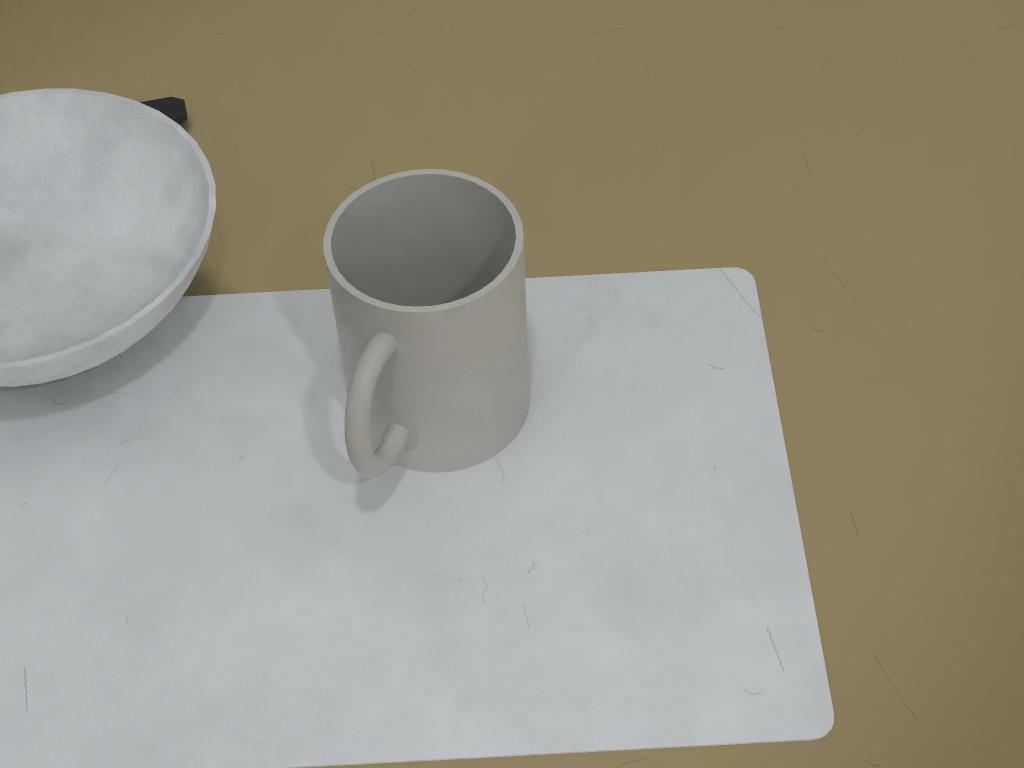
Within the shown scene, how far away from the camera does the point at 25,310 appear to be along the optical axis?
2.592ft

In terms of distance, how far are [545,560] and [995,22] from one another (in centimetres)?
41.7

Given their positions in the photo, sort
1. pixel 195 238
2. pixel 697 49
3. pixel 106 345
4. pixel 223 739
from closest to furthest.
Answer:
pixel 223 739 → pixel 106 345 → pixel 195 238 → pixel 697 49

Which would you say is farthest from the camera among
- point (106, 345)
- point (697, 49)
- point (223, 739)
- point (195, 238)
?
point (697, 49)

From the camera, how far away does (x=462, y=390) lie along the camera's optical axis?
2.258 feet

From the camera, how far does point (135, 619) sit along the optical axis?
26.98 inches

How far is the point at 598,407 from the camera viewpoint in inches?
29.41

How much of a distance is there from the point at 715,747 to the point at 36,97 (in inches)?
17.50

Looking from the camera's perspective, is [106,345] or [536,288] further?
[536,288]

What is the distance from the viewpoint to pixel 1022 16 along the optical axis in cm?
91.0

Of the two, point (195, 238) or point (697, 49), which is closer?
point (195, 238)

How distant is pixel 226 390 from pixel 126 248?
0.335 ft

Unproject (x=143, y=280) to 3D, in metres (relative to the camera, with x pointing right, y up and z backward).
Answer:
(-0.173, 0.049, -0.798)

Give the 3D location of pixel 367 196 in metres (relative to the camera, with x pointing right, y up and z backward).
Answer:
(-0.059, 0.077, -0.695)

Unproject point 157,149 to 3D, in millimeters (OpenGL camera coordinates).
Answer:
(-168, 111, -808)

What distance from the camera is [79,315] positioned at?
0.787m

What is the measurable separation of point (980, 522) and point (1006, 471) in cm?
3.0

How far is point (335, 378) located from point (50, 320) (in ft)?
0.454

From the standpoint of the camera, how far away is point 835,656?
0.665 metres

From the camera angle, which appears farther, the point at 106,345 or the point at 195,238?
the point at 195,238

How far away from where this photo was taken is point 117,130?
2.677 feet

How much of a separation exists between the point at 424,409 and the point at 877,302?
0.227 m

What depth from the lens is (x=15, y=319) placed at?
78.7cm
